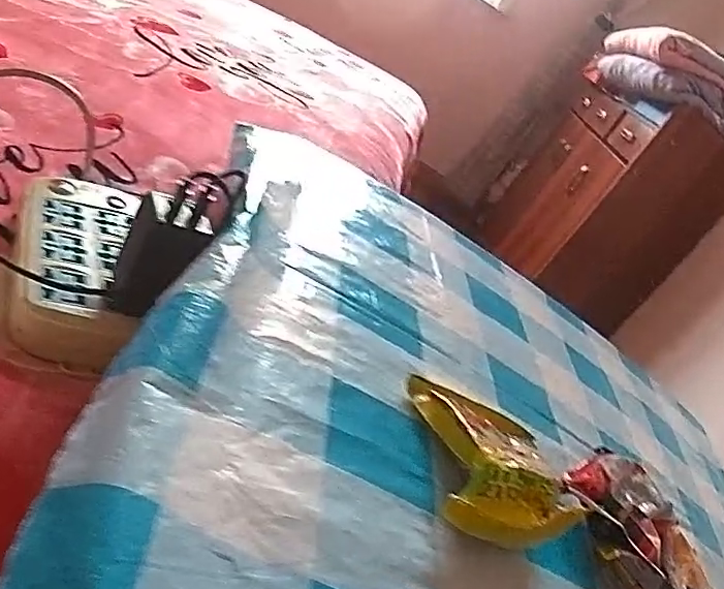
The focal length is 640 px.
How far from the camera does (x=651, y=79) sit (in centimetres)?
155.5

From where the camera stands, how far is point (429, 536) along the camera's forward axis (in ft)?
0.788

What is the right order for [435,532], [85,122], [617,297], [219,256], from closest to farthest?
[435,532], [219,256], [85,122], [617,297]

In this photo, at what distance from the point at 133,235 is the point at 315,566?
0.232 m

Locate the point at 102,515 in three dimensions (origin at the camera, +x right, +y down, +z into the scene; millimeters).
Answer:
(-73, 61, 161)

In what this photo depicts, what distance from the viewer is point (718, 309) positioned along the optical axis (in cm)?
142.0

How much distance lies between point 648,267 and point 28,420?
5.677 ft

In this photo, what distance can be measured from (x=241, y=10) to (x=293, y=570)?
5.004 ft

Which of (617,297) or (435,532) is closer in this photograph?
(435,532)

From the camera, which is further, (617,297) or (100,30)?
(617,297)

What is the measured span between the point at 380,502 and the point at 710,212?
5.582 ft

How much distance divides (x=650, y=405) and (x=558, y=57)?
2243 millimetres

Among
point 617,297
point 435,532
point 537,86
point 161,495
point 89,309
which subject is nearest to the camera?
point 161,495

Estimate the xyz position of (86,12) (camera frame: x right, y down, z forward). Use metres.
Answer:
(-0.397, -0.470, 0.876)

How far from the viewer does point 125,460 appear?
180 millimetres

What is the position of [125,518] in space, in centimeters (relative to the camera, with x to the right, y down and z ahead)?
(-6.7, 6.3, 16.4)

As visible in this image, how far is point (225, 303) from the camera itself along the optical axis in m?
0.273

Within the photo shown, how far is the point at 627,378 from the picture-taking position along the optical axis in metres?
0.589

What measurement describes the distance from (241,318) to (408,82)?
2.515 m

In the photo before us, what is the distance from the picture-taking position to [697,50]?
4.768ft

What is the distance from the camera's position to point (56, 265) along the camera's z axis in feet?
1.173

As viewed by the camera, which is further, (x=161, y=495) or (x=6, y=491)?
(x=6, y=491)

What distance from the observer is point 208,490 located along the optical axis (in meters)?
0.192
